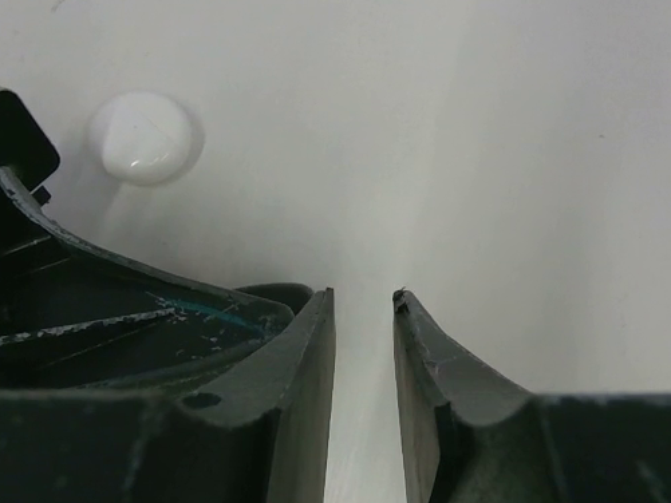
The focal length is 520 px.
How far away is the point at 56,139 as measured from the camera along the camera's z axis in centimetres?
28.0

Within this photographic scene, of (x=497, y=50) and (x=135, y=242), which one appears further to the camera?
(x=497, y=50)

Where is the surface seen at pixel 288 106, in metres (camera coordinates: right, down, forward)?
(-0.026, -0.080, 0.290)

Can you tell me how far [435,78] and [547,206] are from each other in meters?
0.097

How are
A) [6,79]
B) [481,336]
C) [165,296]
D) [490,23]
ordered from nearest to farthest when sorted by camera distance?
[165,296]
[481,336]
[6,79]
[490,23]

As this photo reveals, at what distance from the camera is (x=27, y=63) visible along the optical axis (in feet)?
0.955

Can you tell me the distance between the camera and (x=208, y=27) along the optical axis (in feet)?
0.986

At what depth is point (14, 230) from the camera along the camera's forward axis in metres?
0.163

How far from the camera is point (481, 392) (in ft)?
0.251

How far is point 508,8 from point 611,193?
130mm

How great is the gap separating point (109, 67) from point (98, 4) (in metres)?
0.042

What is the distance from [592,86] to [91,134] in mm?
281

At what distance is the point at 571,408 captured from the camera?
0.033 metres

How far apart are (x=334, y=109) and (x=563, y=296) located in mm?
160

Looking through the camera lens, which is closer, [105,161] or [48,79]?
[105,161]

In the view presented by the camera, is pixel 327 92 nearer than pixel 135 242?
No

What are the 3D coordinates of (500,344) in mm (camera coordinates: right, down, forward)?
(84, 47, 260)

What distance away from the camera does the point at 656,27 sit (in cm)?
31.2

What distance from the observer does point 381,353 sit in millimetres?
258

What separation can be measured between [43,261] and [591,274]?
25.0cm

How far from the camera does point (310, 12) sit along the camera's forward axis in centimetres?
30.5

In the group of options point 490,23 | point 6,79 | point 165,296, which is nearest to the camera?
point 165,296

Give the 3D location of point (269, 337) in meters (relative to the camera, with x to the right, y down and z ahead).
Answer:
(-0.017, 0.022, 0.138)
